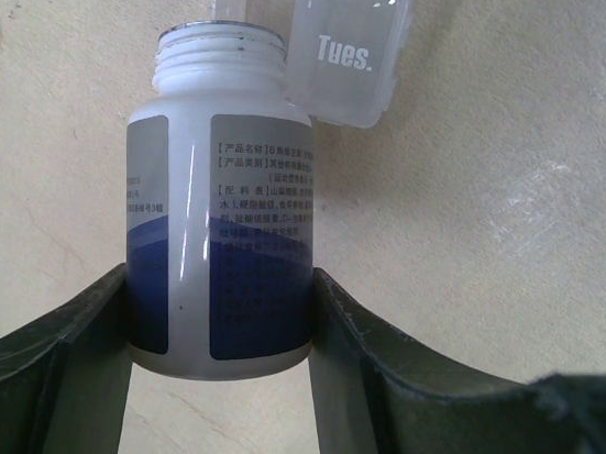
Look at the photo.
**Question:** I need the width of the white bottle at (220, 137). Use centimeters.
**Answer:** Approximately 4.4 cm.

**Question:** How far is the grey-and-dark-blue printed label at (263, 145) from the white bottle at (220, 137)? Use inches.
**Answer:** Approximately 0.4 in.

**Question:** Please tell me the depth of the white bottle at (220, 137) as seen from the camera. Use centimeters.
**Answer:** Approximately 10.1 cm.

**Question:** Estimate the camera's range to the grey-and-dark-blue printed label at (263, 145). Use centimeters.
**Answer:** Approximately 10.4 cm.

